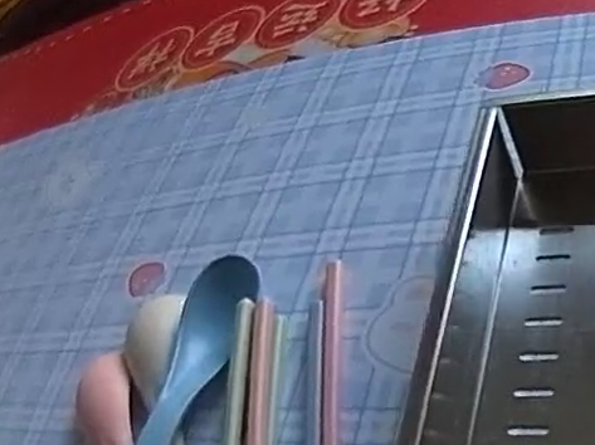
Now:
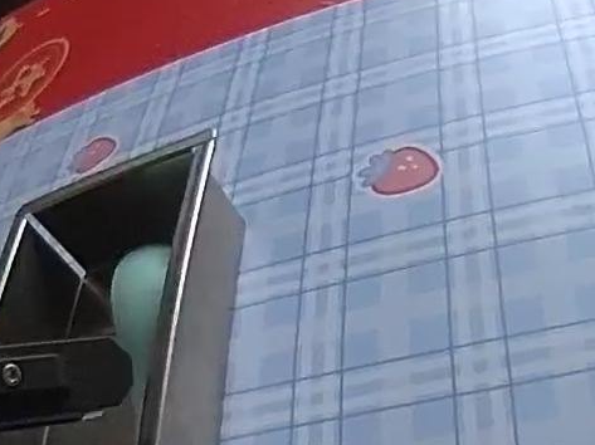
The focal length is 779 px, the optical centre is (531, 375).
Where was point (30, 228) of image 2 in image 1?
[498, 121]
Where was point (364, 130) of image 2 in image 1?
out of view
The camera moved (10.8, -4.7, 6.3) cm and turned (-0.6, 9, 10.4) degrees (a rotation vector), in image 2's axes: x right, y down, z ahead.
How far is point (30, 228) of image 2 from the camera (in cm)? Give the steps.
In image 1: (498, 121)
Lens distortion: too large to triangulate
Depth ≈ 24.8 cm
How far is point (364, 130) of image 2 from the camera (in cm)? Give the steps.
In image 1: out of view, so can't triangulate
Depth ≈ 28.4 cm
